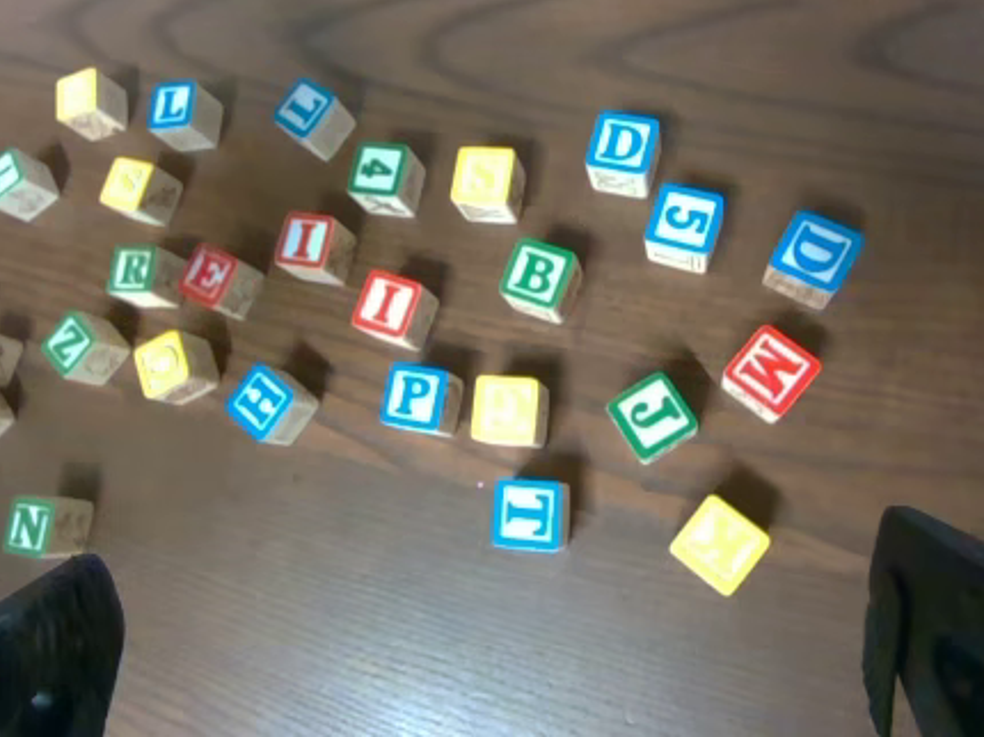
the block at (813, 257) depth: 12.7 inches
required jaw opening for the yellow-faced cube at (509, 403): 1.3 inches
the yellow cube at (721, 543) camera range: 12.1 inches
